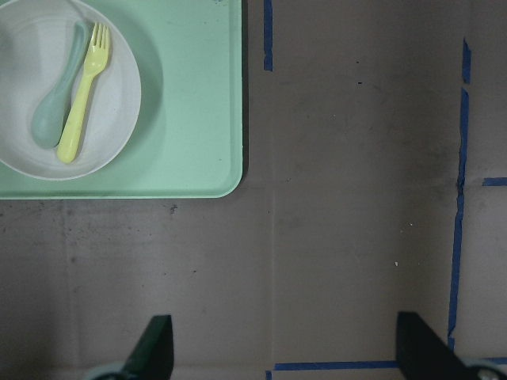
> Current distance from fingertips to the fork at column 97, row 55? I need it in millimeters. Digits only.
379
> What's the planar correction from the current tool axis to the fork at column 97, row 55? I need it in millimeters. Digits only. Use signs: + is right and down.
(-190, -186)
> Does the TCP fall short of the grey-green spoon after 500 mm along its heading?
no
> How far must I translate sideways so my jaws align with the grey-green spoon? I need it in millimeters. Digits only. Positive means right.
-252
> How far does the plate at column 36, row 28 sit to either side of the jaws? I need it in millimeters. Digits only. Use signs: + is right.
-260
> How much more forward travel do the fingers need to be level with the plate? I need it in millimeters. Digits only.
272
